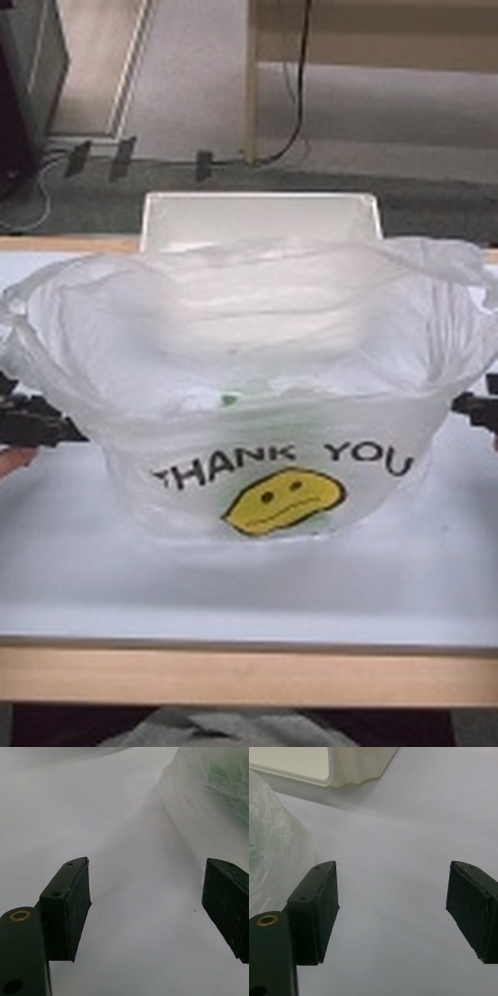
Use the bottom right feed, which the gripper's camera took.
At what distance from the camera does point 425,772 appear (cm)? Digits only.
23.5
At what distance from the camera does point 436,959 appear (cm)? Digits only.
14.9
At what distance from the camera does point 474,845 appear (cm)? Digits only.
18.5
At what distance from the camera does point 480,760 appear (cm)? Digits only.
23.1
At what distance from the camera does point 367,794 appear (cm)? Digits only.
23.3
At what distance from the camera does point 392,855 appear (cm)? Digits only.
19.3
